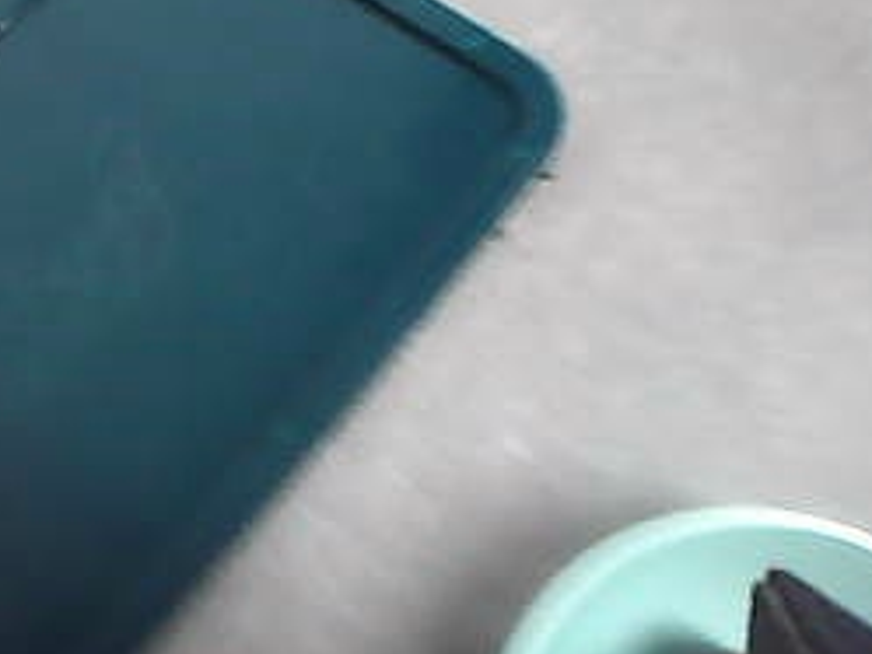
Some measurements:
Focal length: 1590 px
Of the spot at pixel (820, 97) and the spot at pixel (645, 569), the spot at pixel (645, 569) is higher.
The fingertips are 25.7 centimetres off the table.
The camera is 37.9 centimetres above the table.
